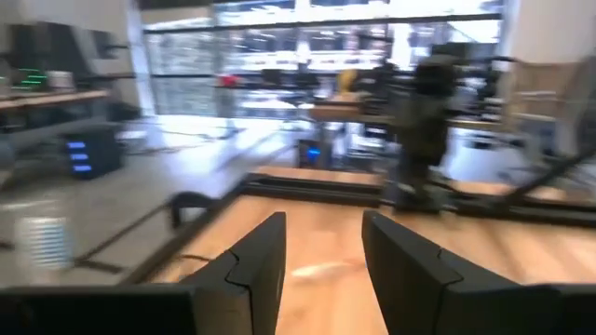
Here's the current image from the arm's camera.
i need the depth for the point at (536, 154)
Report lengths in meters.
The depth is 1.922 m.
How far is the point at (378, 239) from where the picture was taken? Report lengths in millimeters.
The camera is 90 mm from the point at (378, 239).
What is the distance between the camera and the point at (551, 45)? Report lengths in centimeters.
It's 340.1 cm away.
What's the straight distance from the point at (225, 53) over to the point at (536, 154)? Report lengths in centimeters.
~418.7 cm
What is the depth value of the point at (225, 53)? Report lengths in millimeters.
4651 mm, roughly.
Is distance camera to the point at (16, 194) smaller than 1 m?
no
